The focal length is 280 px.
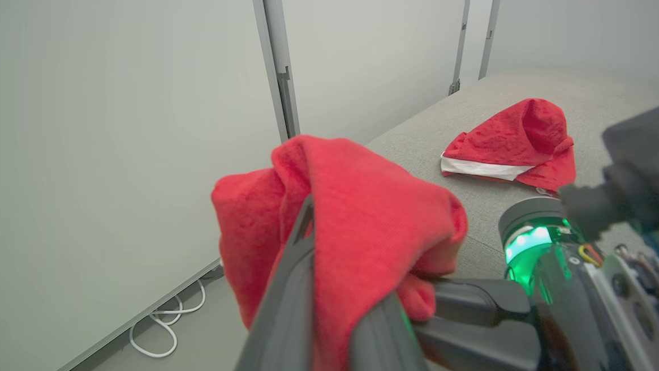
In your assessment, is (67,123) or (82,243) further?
(82,243)

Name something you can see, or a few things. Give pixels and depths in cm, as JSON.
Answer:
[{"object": "cloth", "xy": [370, 213], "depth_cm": 7.7}]

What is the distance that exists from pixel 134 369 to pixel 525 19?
171.0 cm

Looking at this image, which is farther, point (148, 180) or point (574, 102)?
point (574, 102)

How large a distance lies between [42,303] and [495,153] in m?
0.83

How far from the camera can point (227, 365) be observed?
59.2cm

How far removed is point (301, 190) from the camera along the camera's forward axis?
0.10 metres

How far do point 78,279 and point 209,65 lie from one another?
49.1 cm

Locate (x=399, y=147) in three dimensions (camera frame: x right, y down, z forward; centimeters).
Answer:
(15.0, -8.0, 57.8)

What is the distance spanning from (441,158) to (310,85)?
43.1 cm

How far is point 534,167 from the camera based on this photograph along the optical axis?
408 millimetres

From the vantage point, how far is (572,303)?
0.308ft

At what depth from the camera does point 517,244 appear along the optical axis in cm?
13.6

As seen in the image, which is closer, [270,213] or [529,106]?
[270,213]

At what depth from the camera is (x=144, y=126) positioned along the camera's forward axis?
515 mm

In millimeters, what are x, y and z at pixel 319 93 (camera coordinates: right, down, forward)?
(-26, -270, 801)

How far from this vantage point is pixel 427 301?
4.09 inches

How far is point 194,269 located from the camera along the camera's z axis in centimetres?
70.4
